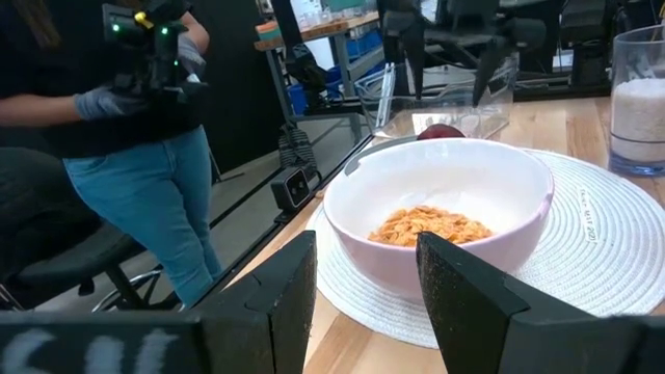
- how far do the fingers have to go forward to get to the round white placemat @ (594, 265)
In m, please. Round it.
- 0.15 m
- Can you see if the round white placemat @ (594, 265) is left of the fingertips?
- nope
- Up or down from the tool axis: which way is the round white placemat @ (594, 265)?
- down
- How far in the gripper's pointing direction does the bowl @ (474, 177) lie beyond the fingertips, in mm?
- 223 mm
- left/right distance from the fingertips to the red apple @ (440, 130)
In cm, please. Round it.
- right 13 cm
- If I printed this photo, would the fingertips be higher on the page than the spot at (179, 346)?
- yep
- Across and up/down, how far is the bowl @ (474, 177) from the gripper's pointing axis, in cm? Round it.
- right 12 cm, down 5 cm
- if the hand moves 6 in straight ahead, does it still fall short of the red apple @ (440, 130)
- yep
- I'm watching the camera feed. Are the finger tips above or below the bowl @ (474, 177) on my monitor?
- below
